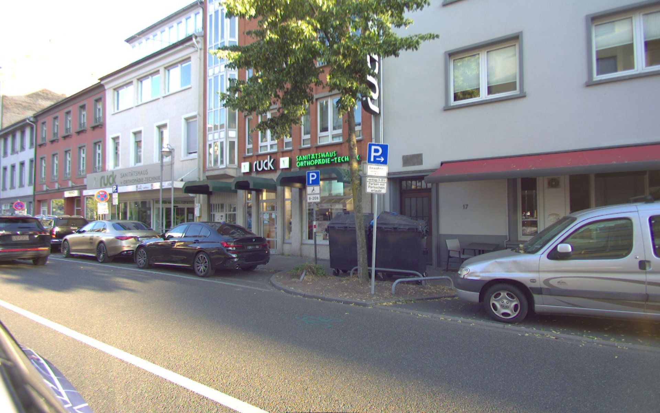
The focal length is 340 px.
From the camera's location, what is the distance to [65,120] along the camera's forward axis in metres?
25.2

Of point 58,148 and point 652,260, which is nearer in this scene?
point 652,260

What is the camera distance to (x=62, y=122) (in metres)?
25.5

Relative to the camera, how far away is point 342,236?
8775 mm

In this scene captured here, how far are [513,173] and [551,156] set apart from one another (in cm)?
163

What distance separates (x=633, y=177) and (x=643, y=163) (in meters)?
1.91

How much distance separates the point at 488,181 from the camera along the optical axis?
30.8 feet

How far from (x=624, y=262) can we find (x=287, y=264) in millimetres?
8876

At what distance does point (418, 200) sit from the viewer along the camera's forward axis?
10737mm

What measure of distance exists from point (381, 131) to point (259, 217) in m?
6.16

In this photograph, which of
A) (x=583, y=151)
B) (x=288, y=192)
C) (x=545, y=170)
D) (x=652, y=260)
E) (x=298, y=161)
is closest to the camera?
(x=652, y=260)

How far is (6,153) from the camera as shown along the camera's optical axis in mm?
32737

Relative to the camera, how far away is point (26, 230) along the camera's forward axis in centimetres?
988

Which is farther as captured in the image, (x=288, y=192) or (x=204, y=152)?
(x=204, y=152)

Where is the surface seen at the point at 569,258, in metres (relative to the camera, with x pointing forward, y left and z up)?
(4.59, -3.27, -0.69)

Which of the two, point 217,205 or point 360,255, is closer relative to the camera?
point 360,255

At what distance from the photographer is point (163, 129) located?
1846 cm

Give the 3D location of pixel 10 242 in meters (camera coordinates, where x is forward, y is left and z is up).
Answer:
(9.49, 8.70, -1.01)

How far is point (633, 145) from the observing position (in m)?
7.64

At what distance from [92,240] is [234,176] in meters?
5.60

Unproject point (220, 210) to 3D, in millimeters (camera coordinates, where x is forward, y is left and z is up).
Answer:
(15534, 4748, -240)

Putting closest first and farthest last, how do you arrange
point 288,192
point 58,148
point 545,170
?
1. point 545,170
2. point 288,192
3. point 58,148

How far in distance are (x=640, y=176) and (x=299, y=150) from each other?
9707 mm
